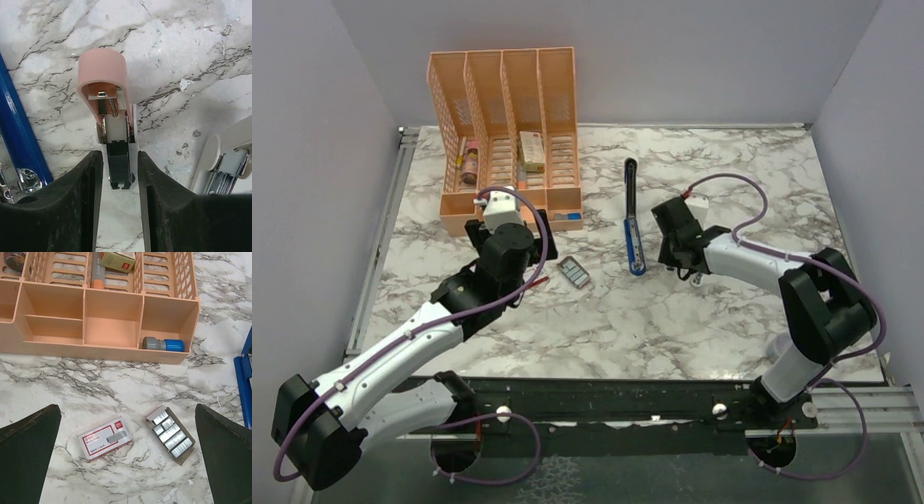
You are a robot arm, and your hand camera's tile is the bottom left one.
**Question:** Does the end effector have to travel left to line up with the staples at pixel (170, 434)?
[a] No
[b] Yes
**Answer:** a

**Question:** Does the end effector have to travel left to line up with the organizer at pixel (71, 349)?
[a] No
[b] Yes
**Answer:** b

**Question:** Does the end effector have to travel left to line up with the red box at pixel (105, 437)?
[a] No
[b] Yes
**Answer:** b

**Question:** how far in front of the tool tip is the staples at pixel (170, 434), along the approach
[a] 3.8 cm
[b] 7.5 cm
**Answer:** b

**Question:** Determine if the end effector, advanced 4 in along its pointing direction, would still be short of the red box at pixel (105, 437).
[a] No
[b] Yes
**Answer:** a

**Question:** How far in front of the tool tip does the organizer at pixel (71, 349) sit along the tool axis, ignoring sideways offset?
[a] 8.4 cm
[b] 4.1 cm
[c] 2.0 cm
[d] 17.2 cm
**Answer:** d

